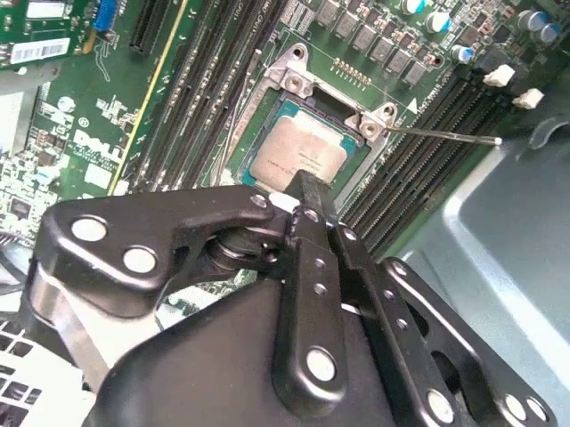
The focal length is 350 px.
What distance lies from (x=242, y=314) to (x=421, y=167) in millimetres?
164

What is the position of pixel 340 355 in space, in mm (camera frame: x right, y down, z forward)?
(11, 27, 66)

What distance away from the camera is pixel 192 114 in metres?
0.18

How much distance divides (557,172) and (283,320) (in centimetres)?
15.8

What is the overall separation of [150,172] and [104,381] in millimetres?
160

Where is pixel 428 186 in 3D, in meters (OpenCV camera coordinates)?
(0.086, -0.015, 0.208)

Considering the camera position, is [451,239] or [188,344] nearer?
[188,344]

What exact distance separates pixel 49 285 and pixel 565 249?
175 mm

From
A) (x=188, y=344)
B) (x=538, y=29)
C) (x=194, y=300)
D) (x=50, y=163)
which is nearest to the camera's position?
(x=188, y=344)

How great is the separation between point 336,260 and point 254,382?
0.04 metres

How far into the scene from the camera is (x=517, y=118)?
18.8 centimetres

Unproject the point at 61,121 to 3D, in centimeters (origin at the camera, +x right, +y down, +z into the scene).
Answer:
(-12.1, -4.9, 19.0)

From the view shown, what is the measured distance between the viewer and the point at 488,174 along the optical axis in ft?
0.65

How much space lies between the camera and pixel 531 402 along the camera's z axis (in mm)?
85

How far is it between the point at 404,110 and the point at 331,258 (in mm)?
124

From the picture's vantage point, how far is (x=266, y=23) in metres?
0.17

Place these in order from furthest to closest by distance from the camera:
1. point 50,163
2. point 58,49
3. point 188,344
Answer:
1. point 50,163
2. point 58,49
3. point 188,344

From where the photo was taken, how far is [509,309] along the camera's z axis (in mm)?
149

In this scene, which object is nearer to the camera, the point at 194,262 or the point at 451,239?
the point at 194,262

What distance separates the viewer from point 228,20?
164mm

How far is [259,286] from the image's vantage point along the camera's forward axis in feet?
0.27

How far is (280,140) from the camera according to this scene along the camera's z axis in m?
0.19

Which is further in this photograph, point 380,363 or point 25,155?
point 25,155
